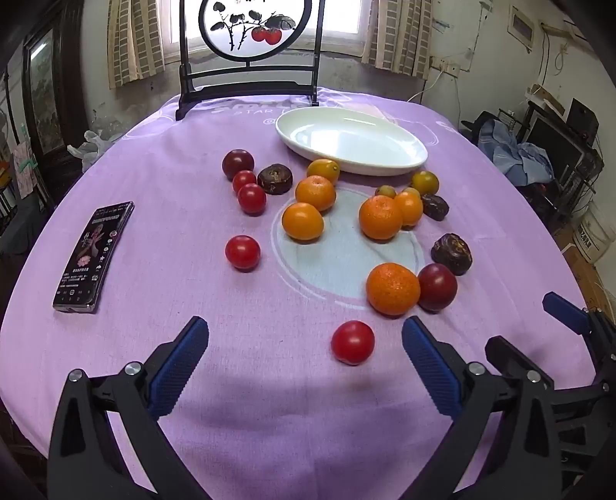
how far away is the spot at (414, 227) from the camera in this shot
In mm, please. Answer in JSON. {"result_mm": 254}
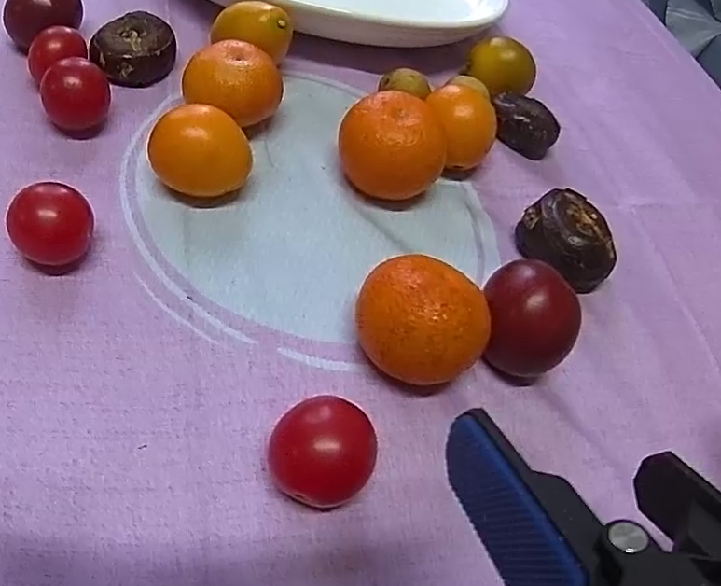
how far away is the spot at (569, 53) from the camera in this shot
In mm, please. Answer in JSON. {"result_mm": 385}
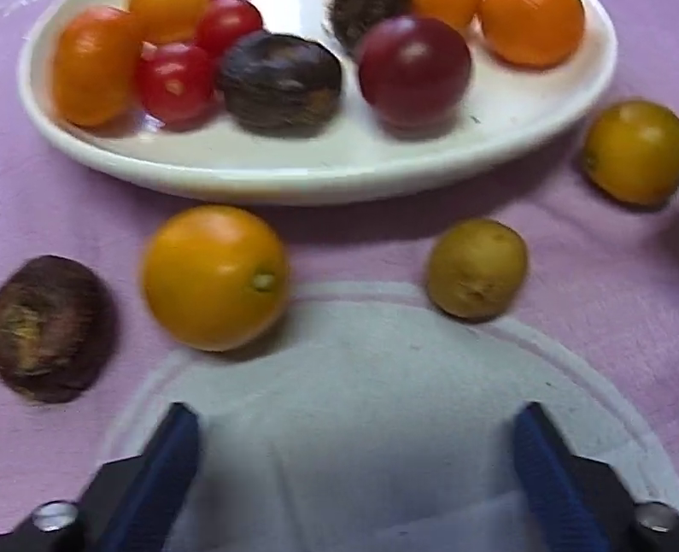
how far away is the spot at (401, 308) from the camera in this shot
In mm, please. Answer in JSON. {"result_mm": 146}
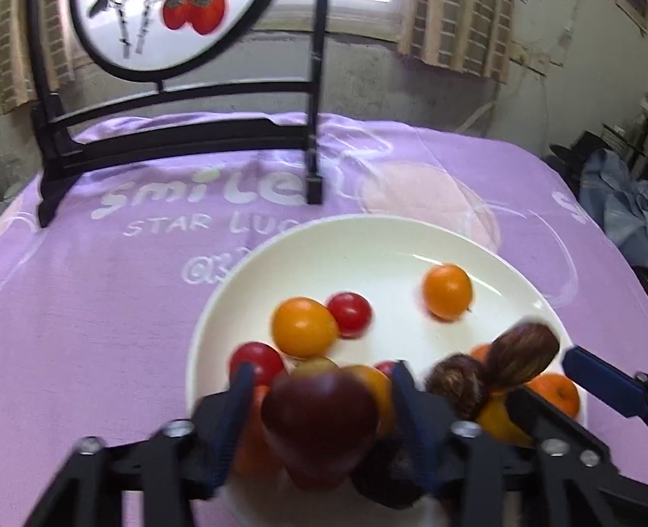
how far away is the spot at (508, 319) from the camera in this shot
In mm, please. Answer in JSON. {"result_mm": 215}
